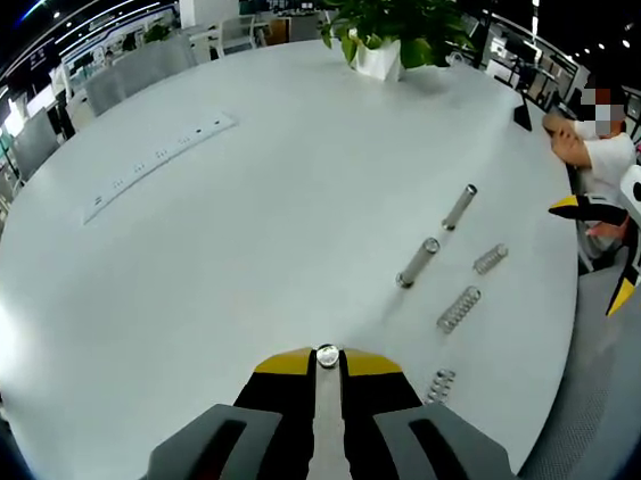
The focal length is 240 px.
How far is pixel (x=399, y=55) beyond pixel (x=327, y=223) as seen from the camera? Use cm. Tell me briefly.
=> Something like 19.4 cm.
Camera-to-pixel (x=151, y=210) range? Use cm. Tell me briefly.
=> Maybe 23.8 cm.
Give the depth of pixel (x=224, y=125) relative to the camera. Use cm. Tell me briefly.
=> Estimated at 34.2 cm.
Which is closest to the camera between pixel (x=360, y=152) and pixel (x=285, y=109)? Tell me briefly.
=> Looks like pixel (x=360, y=152).
